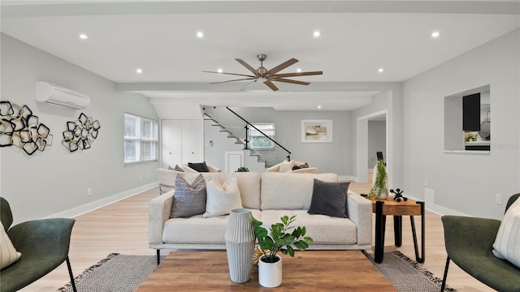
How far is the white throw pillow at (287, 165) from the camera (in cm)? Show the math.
Edges: (279, 164), (294, 164)
Real span ≈ 29.9 cm
Span in the image = 294 - 279 = 15 px
Focal length ≈ 270 px
Depth = focal length · real span / span in the image = 270 · 29.9 / 15 = 538.2 cm
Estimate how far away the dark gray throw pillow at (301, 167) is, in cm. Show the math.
Edges: (292, 168), (308, 164)
Real span ≈ 34.0 cm
Span in the image = √((308 - 292)² + (168 - 164)²) = 16 px
Depth = focal length · real span / span in the image = 270 · 34.0 / 16 = 573.8 cm
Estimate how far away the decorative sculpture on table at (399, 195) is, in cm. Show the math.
Edges: (389, 189), (407, 200)
Real span ≈ 22.0 cm
Span in the image = √((407 - 389)² + (200 - 189)²) = 21 px
Depth = focal length · real span / span in the image = 270 · 22.0 / 21 = 282.9 cm
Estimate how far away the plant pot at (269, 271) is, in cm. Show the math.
Edges: (277, 254), (276, 287)
Real span ≈ 18.2 cm
Span in the image = √((277 - 276)² + (287 - 254)²) = 33 px
Depth = focal length · real span / span in the image = 270 · 18.2 / 33 = 148.9 cm
